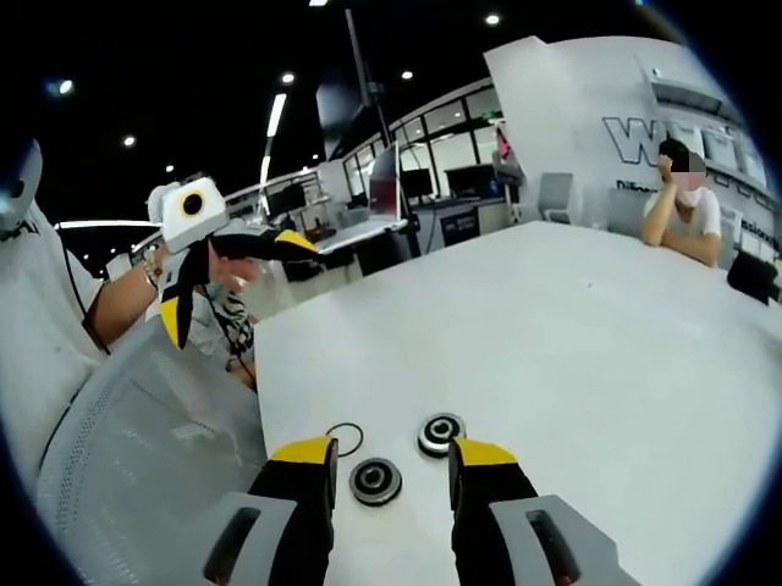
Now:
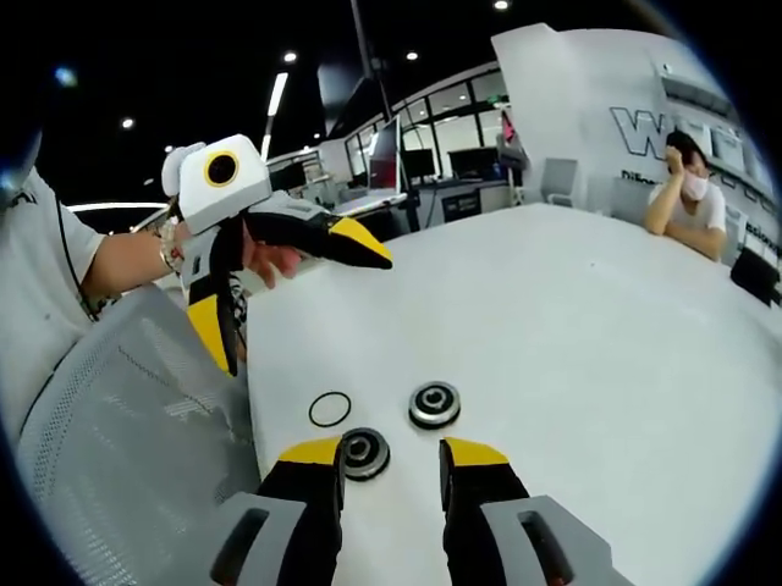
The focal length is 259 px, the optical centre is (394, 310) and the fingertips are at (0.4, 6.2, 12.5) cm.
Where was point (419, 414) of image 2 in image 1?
[428, 444]
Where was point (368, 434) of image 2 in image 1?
[381, 463]
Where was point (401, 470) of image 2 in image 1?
[412, 497]
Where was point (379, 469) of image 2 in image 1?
[392, 496]
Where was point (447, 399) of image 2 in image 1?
[454, 430]
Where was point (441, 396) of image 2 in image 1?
[448, 426]
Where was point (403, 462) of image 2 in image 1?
[414, 489]
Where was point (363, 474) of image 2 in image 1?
[377, 500]
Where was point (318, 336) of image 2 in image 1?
[326, 365]
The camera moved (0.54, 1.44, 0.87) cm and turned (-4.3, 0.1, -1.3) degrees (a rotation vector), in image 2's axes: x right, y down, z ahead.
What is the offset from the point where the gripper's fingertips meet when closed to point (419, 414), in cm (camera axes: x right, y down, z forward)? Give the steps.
In image 1: (428, 444)
Lens distortion: small
Without the rotation = (428, 444) rotated by (4.3, -0.1, 1.3) degrees = (424, 421)
Shift in y = 421 - 414 = 7 px, too small to triangulate
Depth ≈ 19.1 cm
Right of the camera ≈ 2.0 cm
Down from the camera ≈ 8.2 cm
From the fingertips = (right, down, depth) - fingertips = (2.0, 8.2, 19.1) - (0.4, 6.2, 12.5) = (1.6, 2.0, 6.6) cm
Would the fingertips close on that exact spot? no
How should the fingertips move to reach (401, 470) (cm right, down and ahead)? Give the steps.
In image 1: (412, 497)
Lens distortion: too large to triangulate
Depth ≈ 16.5 cm
Right of the camera ≈ 0.5 cm
Down from the camera ≈ 11.9 cm
From the fingertips = (right, down, depth) - fingertips = (0.5, 11.9, 16.5) - (0.4, 6.2, 12.5) = (0.1, 5.7, 4.0) cm
Would the fingertips close on that exact spot? no
